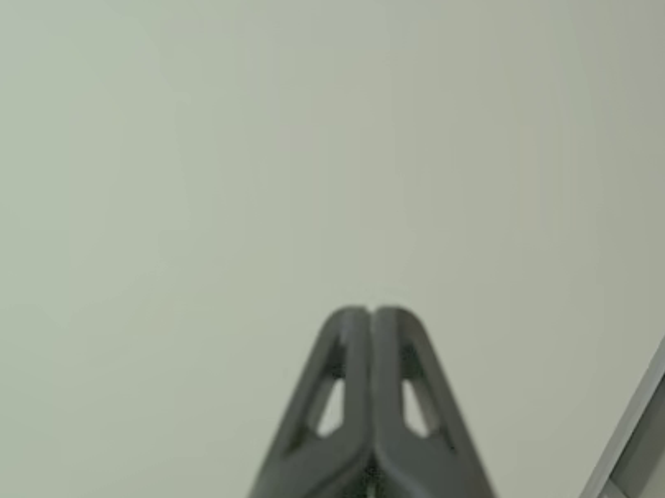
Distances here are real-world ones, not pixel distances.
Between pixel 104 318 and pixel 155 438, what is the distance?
15.4cm

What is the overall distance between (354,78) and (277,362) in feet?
1.00

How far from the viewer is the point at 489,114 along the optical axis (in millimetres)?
727

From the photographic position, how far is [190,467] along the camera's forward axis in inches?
35.10

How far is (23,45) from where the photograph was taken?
703 millimetres

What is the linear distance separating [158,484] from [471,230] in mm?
452

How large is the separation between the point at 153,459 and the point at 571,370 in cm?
46.6

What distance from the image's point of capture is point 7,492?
2.969 ft

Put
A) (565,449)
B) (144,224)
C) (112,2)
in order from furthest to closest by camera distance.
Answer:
1. (565,449)
2. (144,224)
3. (112,2)

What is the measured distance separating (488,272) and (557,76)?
0.20 metres

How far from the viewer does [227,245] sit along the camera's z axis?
2.560 feet

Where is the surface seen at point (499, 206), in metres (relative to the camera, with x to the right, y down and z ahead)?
(0.158, -0.040, 0.763)

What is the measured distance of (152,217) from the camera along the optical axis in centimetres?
76.8

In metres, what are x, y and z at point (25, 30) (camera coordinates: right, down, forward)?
(-0.258, -0.183, 0.697)

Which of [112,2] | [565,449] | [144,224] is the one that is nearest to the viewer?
[112,2]

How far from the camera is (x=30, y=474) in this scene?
893 millimetres

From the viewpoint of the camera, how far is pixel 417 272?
79.3 centimetres

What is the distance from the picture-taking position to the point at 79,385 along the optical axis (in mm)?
845

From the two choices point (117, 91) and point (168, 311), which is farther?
point (168, 311)

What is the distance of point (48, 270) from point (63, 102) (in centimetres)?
16.8

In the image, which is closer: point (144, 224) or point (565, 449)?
point (144, 224)

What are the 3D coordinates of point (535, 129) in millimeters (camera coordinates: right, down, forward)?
(185, -110, 733)

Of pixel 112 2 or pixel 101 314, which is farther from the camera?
pixel 101 314
